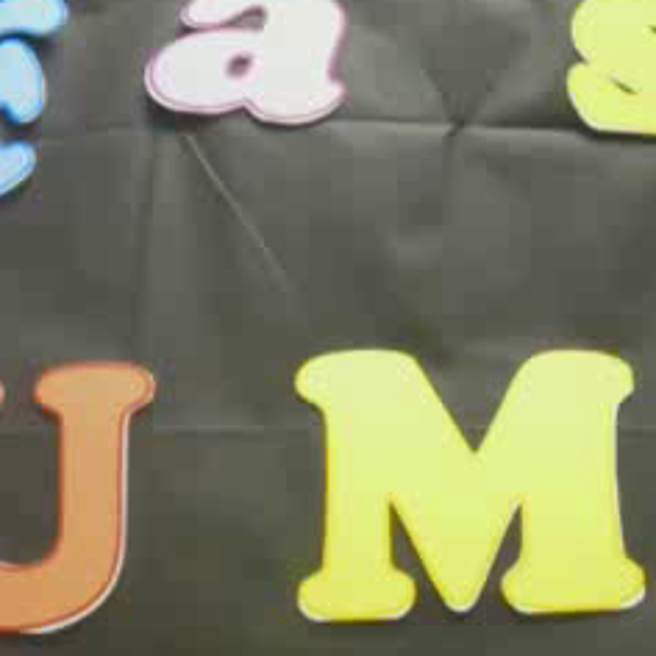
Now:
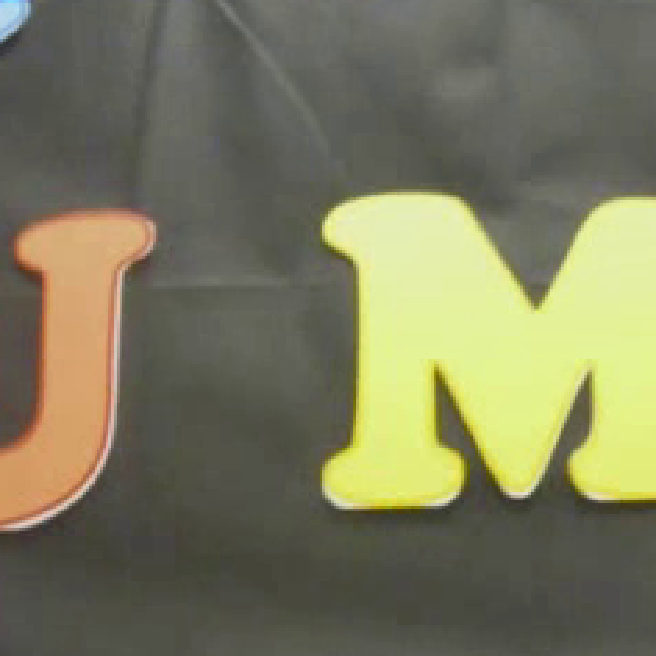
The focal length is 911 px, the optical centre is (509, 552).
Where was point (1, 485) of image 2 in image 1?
[27, 594]
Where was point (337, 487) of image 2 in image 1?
[310, 603]
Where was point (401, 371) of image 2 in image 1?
[363, 506]
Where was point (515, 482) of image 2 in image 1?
[457, 598]
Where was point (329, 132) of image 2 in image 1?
[298, 289]
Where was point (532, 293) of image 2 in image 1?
[471, 438]
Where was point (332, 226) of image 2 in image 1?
[303, 379]
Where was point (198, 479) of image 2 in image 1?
[195, 595]
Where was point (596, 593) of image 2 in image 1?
out of view
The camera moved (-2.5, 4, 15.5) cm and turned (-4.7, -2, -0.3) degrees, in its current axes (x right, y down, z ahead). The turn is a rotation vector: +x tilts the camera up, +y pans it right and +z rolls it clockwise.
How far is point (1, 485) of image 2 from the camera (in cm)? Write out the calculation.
In image 1: (27, 594)
Lens distortion: too large to triangulate
Depth ≈ 65.6 cm
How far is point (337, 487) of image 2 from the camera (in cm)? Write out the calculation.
In image 1: (310, 603)
Lens distortion: too large to triangulate
Depth ≈ 69.4 cm
